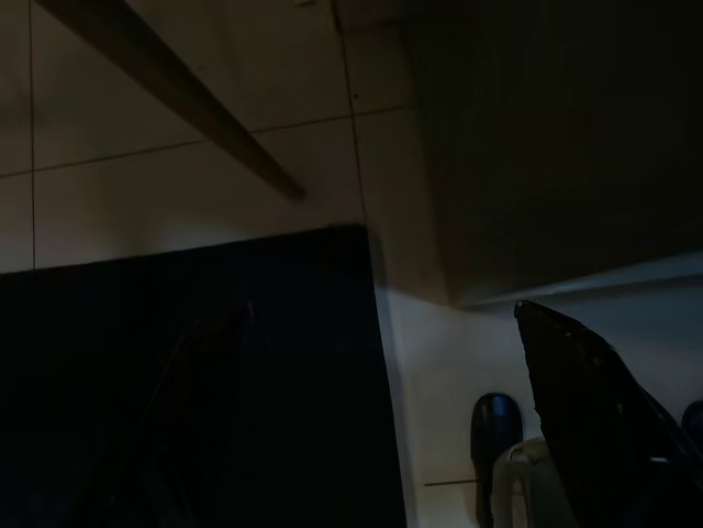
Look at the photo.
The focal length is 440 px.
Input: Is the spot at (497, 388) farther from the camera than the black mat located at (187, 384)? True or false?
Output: true
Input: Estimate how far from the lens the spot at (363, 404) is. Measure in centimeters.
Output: approximately 64.6 cm
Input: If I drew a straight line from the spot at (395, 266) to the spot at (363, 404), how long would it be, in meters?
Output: approximately 0.208 m
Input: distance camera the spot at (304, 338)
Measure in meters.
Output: approximately 0.664 m
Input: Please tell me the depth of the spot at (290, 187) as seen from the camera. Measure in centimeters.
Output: approximately 65.3 cm
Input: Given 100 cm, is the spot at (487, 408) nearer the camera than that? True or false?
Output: true
